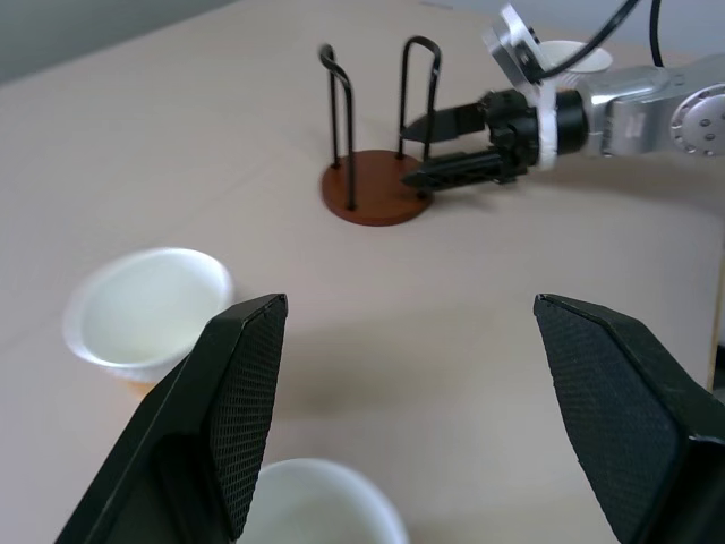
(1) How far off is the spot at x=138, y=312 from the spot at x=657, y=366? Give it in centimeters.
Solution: approximately 25.4 centimeters
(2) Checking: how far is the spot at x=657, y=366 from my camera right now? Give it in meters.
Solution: approximately 0.067 meters
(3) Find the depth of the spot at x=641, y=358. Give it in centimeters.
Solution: approximately 6.8 centimeters
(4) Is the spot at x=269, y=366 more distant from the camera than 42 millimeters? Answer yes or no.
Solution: yes
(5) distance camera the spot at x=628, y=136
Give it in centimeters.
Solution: approximately 32.5 centimeters
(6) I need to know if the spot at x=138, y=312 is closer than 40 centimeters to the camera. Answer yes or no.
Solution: yes
